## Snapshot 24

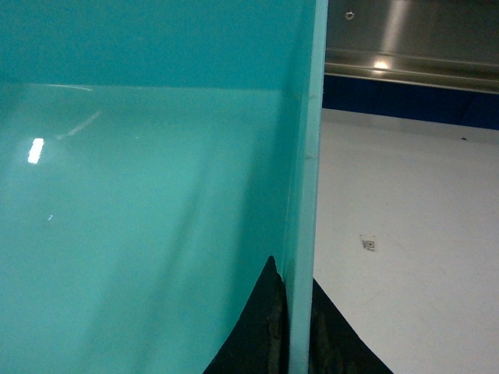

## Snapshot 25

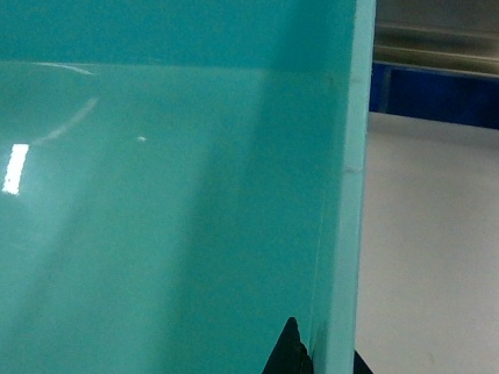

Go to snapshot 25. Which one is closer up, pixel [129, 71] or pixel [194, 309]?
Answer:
pixel [194, 309]
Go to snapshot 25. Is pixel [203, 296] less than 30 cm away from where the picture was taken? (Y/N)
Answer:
Y
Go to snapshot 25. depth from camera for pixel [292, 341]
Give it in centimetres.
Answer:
8.4
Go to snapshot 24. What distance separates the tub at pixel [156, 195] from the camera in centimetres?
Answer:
19.4
